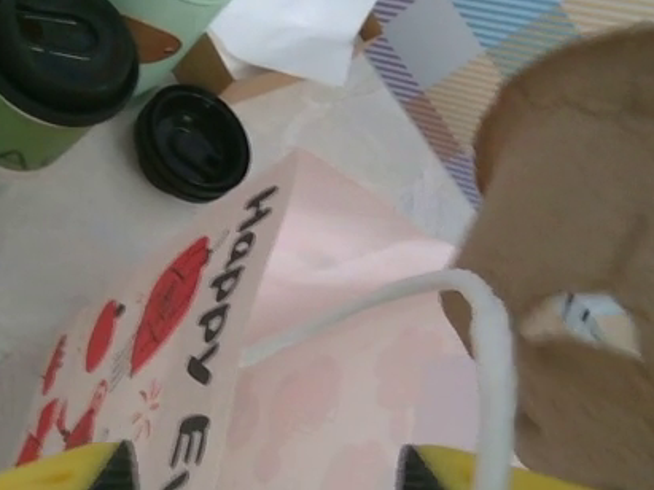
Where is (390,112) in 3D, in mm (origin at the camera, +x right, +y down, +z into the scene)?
(67, -142, 677)

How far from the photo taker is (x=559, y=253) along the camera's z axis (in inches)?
4.04

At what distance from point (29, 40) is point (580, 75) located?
27.5cm

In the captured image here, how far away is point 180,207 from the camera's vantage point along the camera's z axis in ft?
1.536

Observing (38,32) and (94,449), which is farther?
(38,32)

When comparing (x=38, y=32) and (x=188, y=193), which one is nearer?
(x=38, y=32)

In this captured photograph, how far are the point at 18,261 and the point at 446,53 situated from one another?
521 millimetres

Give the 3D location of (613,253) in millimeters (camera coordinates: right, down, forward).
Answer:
(42, 1, 97)

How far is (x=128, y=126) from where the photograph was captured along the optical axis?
0.458 metres

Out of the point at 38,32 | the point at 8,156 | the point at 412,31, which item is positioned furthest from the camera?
the point at 412,31

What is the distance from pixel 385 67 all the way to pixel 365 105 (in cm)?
13.2

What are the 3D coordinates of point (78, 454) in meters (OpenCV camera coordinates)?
(-0.034, 0.028, 0.082)

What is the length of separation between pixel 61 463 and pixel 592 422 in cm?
8.2

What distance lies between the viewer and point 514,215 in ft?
0.368

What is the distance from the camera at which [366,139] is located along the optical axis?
2.089 feet

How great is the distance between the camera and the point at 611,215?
100mm

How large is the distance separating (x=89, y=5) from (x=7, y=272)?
0.556ft

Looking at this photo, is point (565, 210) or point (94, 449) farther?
point (565, 210)

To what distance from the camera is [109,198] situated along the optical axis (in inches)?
16.95

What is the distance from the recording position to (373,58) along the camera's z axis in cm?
76.0

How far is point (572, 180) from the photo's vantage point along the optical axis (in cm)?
10.6

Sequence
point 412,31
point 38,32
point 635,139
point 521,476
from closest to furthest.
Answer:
1. point 521,476
2. point 635,139
3. point 38,32
4. point 412,31

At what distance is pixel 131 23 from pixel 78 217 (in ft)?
0.440
